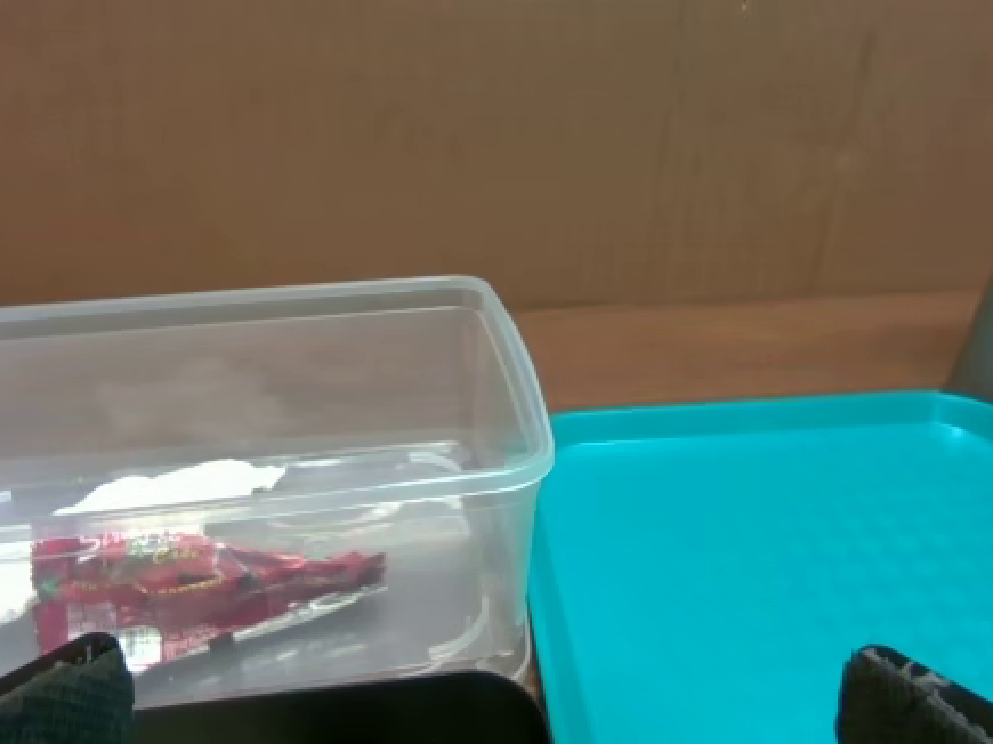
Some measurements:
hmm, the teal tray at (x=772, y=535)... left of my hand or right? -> right
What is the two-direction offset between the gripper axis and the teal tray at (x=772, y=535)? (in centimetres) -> 13.9 to the right / 14.0 down
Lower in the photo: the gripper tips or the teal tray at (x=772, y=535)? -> the gripper tips
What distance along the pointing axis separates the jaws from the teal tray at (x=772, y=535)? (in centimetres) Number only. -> 22.7
